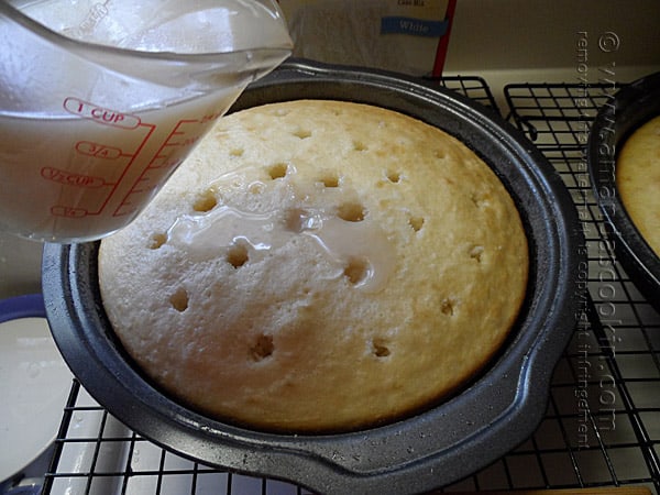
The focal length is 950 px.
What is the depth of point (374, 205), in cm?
51.1
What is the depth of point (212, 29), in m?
0.41
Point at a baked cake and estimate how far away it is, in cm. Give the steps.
Position in the image: (317, 268)
Edges: (102, 298), (525, 239)
Span in pixels = sqrt((525 - 102)^2 + (298 - 239)^2) = 427 px
Actual span ≈ 22.0 cm
Depth = focal length * actual span / span in pixels = 950 * 22.0 / 427 = 48.9 cm
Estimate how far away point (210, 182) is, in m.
0.52
